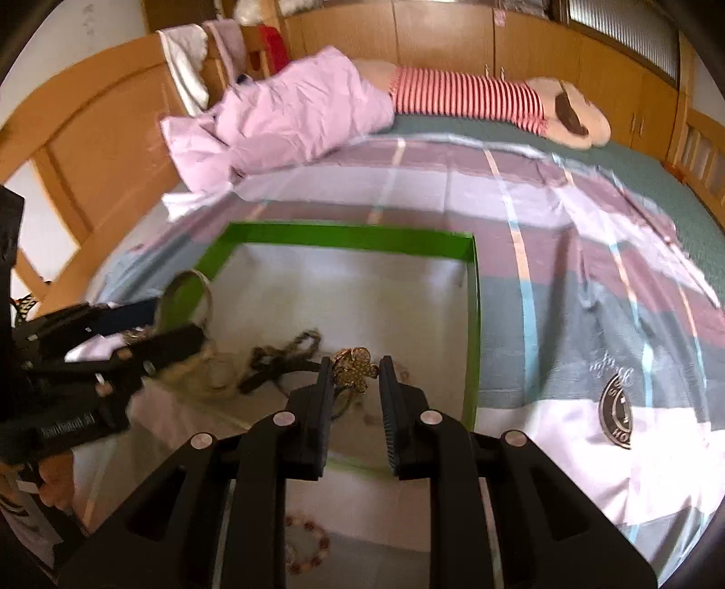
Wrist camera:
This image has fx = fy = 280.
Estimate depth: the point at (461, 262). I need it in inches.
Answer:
Approximately 10.7 in
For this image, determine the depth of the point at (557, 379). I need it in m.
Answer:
Approximately 0.194 m
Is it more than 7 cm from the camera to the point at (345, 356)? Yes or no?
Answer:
Yes
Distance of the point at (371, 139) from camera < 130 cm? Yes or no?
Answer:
Yes
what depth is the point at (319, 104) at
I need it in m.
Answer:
Approximately 0.527 m
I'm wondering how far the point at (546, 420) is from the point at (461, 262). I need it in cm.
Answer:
Approximately 17.6 cm
